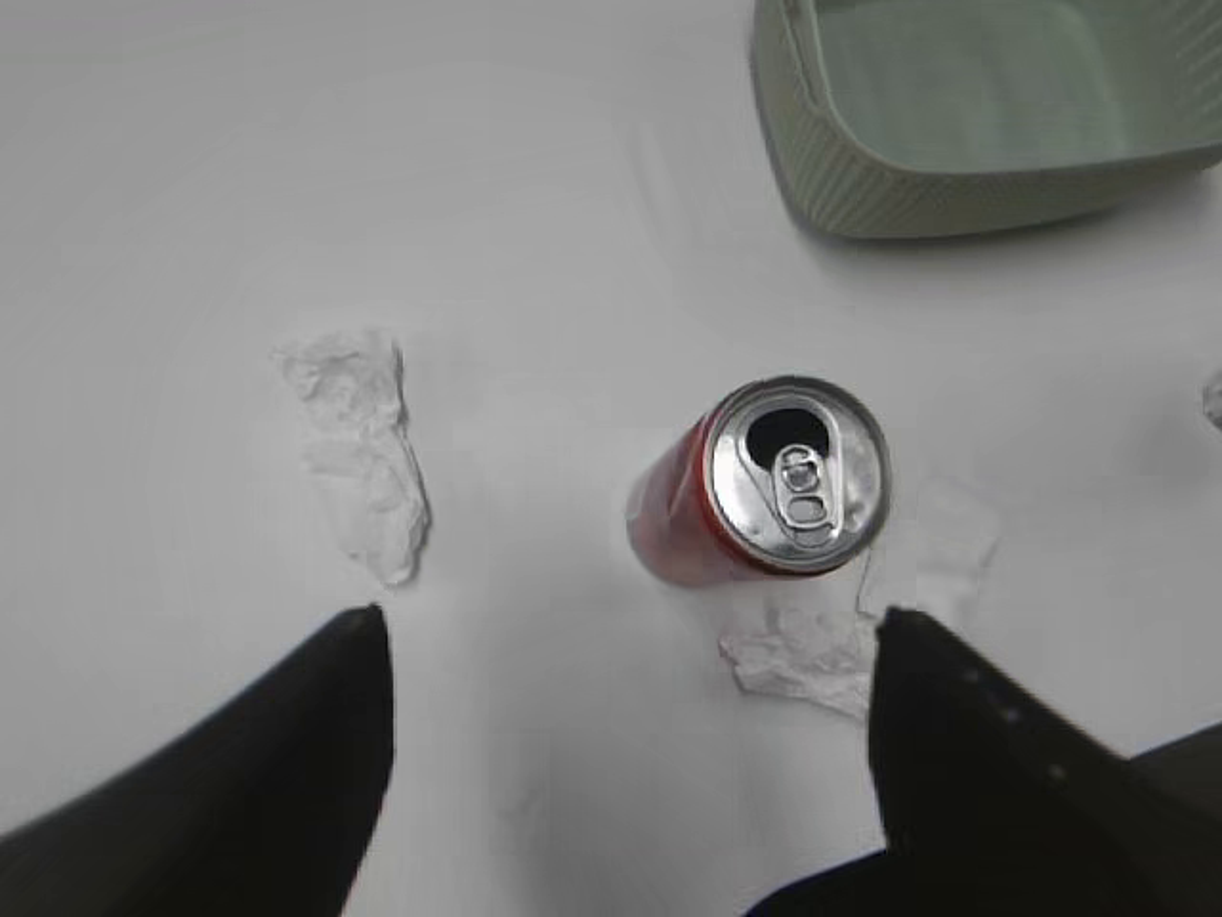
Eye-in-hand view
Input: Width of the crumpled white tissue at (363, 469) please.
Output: ~0.038 m
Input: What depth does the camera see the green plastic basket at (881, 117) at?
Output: ~0.444 m
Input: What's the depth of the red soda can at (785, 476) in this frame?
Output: ~0.254 m
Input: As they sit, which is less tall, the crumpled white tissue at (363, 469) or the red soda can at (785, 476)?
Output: The crumpled white tissue
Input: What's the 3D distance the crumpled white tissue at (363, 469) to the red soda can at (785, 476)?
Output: ~0.177 m
